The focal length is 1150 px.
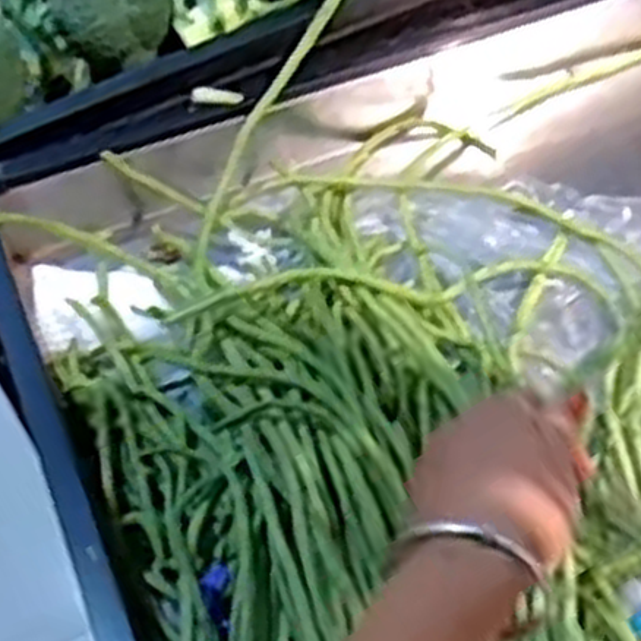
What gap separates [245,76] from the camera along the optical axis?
84.7 centimetres

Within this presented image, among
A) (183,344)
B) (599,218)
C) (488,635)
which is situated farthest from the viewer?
(599,218)

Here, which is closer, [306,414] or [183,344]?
[306,414]

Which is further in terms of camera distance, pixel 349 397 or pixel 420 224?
pixel 420 224

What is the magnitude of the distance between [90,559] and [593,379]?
1.059ft

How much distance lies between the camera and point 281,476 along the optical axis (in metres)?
0.592

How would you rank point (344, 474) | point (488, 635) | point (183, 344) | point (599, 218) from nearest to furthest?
point (488, 635) → point (344, 474) → point (183, 344) → point (599, 218)

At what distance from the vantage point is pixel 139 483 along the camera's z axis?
677 mm

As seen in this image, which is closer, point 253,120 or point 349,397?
point 349,397

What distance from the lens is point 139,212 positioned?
88.3 cm

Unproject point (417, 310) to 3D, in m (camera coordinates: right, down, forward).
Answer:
(0.064, -0.006, 0.748)

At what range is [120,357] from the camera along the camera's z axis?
2.418ft

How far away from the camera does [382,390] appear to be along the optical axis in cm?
65.8

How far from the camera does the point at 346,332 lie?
713 millimetres

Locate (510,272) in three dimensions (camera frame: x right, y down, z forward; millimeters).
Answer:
(132, -33, 799)

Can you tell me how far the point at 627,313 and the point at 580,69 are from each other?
0.270 m

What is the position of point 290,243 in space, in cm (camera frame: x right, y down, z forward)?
(-2.0, -5.3, 80.6)

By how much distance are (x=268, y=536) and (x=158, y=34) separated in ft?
1.492

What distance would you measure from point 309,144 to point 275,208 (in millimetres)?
63

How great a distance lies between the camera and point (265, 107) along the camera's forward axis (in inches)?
33.07

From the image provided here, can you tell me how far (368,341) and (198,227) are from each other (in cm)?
18.5

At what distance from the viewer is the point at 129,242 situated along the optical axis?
2.807 ft

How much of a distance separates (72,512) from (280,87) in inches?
14.43
